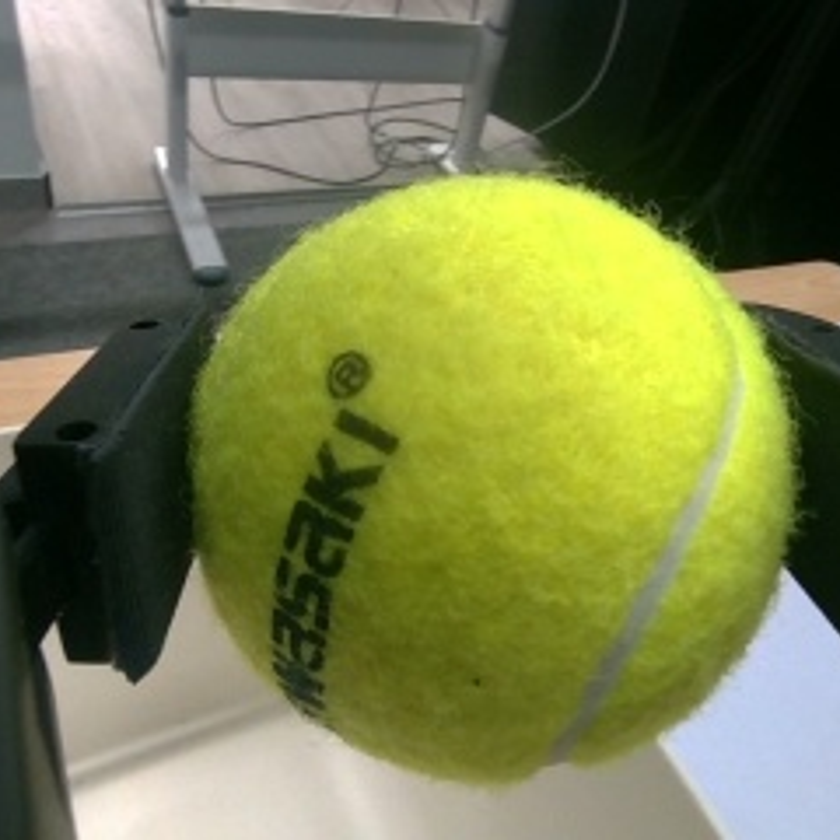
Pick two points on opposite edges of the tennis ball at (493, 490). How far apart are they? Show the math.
Physical span ≈ 6.5 cm
Edges: (493, 176), (493, 782)
Span in the image = 782 − 176 = 606 px
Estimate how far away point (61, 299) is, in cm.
145.6
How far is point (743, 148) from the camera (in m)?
1.553
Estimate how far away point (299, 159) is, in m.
2.058
